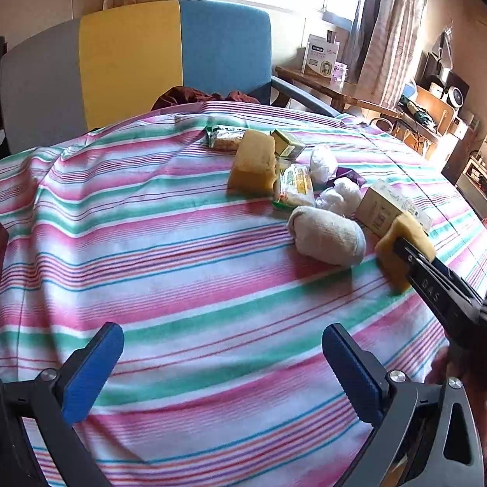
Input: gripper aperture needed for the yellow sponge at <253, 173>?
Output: Something like 47 millimetres.
